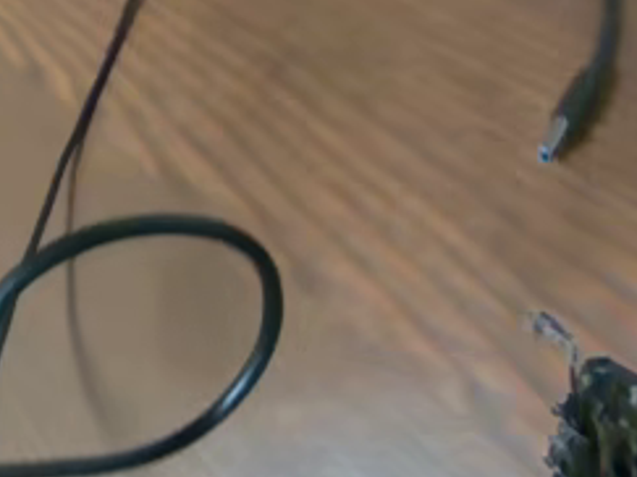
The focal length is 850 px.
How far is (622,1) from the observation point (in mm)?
321

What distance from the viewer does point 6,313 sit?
41.8 cm

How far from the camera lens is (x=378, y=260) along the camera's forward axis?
13.27 inches

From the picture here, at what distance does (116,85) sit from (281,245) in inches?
5.43

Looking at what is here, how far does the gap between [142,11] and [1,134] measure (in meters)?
0.111

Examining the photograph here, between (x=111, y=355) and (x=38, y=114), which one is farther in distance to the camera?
(x=38, y=114)

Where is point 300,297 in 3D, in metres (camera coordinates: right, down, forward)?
(-0.009, 0.023, 0.348)

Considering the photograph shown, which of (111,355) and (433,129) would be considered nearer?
(433,129)

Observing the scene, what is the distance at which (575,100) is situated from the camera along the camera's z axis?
318mm

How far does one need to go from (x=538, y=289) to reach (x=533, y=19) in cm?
10.2

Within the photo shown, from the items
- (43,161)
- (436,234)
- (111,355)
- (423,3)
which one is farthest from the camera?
(43,161)

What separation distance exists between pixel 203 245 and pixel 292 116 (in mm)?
68

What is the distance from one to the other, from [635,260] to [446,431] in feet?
0.269

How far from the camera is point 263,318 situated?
0.352 meters

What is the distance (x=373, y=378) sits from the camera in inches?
12.86

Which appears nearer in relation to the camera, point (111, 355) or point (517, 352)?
point (517, 352)

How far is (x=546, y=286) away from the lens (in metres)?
0.308

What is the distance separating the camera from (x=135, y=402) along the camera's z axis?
1.218ft

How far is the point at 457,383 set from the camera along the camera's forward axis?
31.3 centimetres

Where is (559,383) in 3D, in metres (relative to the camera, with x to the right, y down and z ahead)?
(0.074, 0.045, 0.299)

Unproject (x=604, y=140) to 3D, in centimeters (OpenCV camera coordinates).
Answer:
(9.4, -3.4, 31.2)

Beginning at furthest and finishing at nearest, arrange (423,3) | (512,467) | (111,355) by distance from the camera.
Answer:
(111,355)
(423,3)
(512,467)

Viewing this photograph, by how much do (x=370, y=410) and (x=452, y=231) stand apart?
0.071 meters
